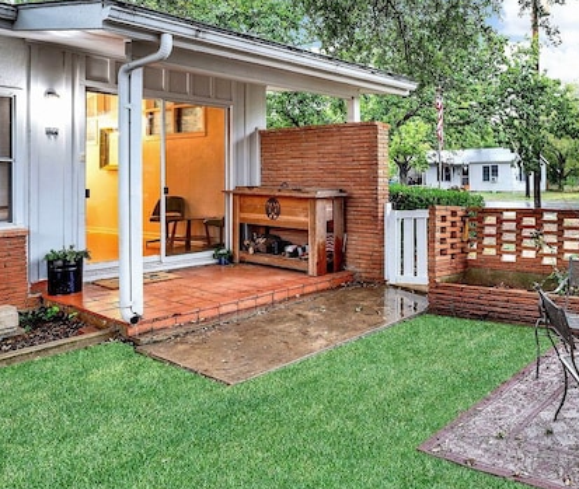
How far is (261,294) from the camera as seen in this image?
6768 mm

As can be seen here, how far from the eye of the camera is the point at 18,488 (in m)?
2.94

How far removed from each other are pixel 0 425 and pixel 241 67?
492 centimetres

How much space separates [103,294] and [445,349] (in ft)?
13.2

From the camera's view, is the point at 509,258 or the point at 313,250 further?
the point at 313,250

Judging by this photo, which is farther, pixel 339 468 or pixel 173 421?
pixel 173 421

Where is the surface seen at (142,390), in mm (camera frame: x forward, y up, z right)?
(4261, -1099, -1101)

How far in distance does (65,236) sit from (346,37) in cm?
551

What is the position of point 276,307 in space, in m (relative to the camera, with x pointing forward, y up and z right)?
(6.86, -0.78, -0.15)

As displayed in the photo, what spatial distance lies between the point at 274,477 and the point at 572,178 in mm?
50041

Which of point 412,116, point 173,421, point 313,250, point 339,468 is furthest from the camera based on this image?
point 412,116

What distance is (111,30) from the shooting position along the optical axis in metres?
5.34

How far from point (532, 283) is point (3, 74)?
6.33 meters

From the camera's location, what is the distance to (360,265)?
836 cm

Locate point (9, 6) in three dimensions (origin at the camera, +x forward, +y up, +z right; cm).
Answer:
(580, 237, -278)

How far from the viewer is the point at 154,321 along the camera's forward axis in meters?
5.66

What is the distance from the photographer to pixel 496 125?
1523 cm

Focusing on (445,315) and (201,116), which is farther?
(201,116)

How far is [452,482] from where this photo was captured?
2829mm

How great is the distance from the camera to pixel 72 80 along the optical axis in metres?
6.95

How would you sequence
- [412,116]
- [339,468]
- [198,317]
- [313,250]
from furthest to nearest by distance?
[412,116]
[313,250]
[198,317]
[339,468]

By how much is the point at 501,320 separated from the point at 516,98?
11.0 meters

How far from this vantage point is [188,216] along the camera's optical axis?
8904 mm
